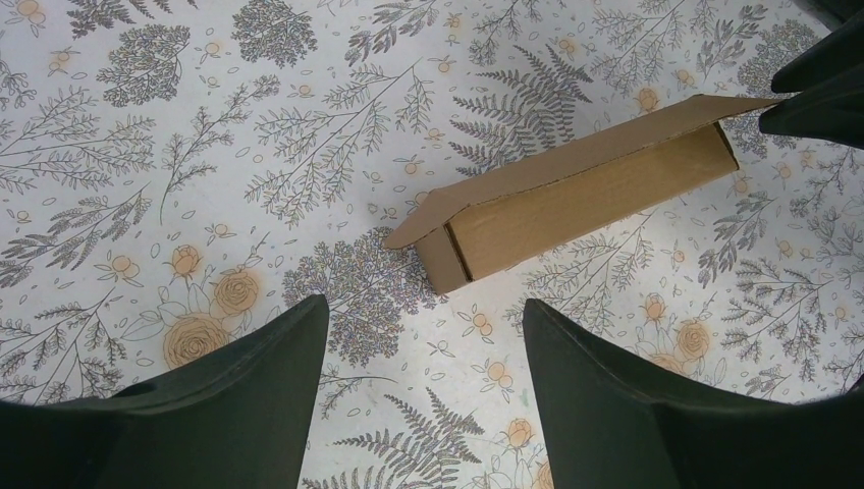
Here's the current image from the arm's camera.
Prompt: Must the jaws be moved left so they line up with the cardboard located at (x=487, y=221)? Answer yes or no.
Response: no

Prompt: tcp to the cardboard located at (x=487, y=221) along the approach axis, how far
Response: 75 mm

